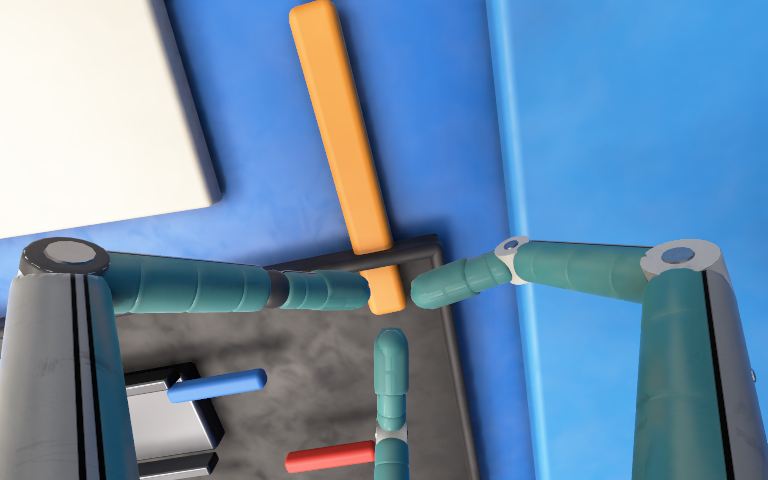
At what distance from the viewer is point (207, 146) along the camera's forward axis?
0.287m

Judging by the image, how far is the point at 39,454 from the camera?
43 millimetres

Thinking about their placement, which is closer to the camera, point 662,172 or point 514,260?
point 514,260

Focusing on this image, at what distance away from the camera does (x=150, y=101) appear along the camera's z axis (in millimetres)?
254

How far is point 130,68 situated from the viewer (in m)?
0.247

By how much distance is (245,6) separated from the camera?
256mm

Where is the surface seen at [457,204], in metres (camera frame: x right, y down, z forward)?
(0.064, -0.031, 0.298)

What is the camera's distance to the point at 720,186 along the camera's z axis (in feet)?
0.852

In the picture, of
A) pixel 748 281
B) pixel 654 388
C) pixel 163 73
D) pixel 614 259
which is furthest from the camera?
pixel 748 281

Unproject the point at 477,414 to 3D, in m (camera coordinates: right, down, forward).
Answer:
(0.100, 0.186, 0.366)

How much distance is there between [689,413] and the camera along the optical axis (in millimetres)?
49

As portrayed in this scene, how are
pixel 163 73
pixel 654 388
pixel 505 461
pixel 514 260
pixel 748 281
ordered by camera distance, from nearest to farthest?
1. pixel 654 388
2. pixel 514 260
3. pixel 163 73
4. pixel 748 281
5. pixel 505 461

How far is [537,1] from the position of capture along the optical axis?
22.6cm

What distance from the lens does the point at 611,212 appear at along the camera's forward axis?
267mm

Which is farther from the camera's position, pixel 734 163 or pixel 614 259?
pixel 734 163

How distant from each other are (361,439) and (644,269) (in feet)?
1.204

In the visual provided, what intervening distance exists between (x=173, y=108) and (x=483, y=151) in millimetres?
242

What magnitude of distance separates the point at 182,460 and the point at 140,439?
4.8 cm

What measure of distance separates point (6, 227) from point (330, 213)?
26.8 cm

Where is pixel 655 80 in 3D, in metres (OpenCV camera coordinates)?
(0.189, -0.111, 0.239)

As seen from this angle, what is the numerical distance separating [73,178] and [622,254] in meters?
0.362

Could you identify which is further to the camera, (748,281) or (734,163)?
(748,281)

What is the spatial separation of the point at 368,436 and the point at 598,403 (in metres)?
0.230
